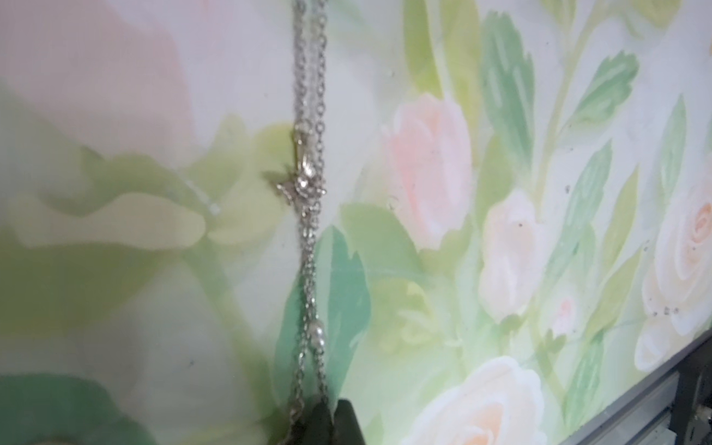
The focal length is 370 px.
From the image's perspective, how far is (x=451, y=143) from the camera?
10.4 centimetres

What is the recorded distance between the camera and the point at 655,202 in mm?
186

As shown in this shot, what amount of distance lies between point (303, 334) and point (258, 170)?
1.53 inches

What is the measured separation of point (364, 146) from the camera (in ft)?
0.290

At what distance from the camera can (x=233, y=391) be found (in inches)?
3.20

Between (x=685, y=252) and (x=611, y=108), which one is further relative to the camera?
(x=685, y=252)

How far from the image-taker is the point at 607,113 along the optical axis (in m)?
0.146

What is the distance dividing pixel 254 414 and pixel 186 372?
0.067 feet

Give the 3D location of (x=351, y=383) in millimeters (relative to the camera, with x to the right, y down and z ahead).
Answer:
(-2, 41, 100)

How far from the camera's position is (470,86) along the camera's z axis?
0.104 m

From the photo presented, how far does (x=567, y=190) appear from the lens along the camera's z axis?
0.141 m

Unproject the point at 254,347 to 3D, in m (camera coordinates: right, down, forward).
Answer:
(-0.023, 0.026, 0.082)

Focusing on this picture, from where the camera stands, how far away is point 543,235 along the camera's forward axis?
138mm

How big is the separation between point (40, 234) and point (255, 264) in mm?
37

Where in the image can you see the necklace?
(301, 180)

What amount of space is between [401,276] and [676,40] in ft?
0.544

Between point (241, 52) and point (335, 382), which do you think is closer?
point (241, 52)

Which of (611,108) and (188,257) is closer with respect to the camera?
(188,257)
